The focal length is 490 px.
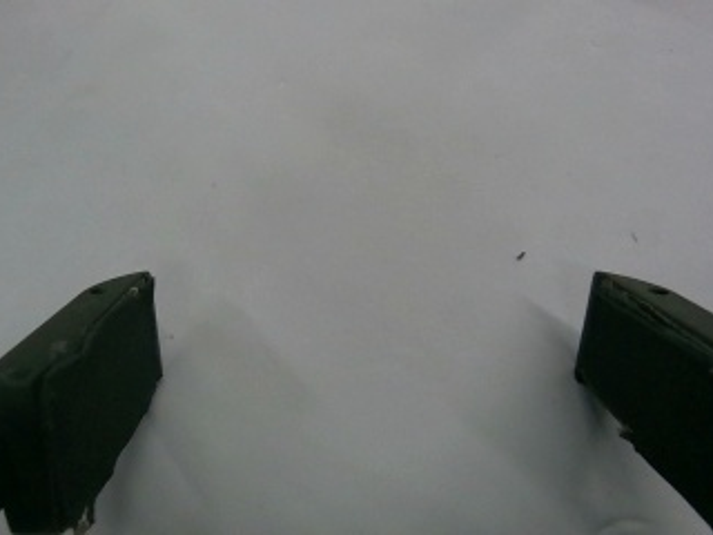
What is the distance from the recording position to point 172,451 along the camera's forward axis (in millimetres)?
91

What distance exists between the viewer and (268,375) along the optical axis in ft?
0.32

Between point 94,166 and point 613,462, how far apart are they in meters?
0.14

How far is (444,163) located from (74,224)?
0.09 m

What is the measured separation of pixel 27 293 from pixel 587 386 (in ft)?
0.40

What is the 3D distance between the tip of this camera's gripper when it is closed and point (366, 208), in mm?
21

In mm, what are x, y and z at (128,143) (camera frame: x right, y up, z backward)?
(-61, 33, -124)

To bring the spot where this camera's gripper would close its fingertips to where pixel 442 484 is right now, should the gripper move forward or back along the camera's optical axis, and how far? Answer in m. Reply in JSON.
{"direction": "back", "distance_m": 0.022}

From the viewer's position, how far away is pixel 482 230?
117mm

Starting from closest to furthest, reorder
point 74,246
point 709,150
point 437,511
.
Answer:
1. point 437,511
2. point 74,246
3. point 709,150

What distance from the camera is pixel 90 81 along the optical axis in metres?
0.13

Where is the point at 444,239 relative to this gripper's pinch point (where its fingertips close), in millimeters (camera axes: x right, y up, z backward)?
(19, 13, -2)

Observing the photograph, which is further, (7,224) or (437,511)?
(7,224)

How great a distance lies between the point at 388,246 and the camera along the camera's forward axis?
4.47 inches

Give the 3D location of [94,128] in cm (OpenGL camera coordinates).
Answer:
(-7.1, 3.8, -12.6)

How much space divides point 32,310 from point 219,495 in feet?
0.19

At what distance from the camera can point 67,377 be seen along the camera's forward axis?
5.9 cm

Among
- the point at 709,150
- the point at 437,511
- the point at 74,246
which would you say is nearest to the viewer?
the point at 437,511

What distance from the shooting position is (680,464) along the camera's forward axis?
0.229ft

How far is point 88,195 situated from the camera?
11.6 centimetres

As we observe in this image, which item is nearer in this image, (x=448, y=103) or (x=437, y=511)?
(x=437, y=511)

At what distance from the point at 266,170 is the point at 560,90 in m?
0.09

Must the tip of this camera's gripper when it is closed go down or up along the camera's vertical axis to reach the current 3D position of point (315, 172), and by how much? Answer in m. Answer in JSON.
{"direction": "up", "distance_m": 0.030}

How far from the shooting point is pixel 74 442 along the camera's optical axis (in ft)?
0.20

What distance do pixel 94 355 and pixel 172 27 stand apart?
0.393ft

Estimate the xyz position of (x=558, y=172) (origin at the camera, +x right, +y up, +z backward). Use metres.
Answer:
(0.051, 0.024, -0.126)
